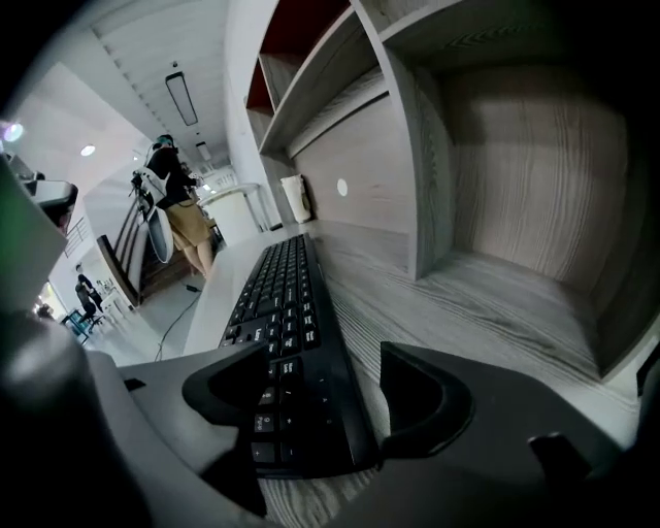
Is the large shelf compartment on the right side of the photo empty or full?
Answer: It is empty.
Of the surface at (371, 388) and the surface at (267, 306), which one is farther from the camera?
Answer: The surface at (267, 306).
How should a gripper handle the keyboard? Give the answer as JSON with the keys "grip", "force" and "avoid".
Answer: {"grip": "hold it by its outer edges", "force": "gentle but firm", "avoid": "pressing the keys or bending the body"}
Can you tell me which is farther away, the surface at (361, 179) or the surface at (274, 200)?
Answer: The surface at (274, 200).
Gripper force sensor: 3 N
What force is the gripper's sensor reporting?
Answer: 3 N
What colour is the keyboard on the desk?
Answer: The keyboard is black.
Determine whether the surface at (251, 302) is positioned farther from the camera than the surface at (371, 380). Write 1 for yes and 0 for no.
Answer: 1
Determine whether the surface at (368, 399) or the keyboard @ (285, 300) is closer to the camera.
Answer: The surface at (368, 399).
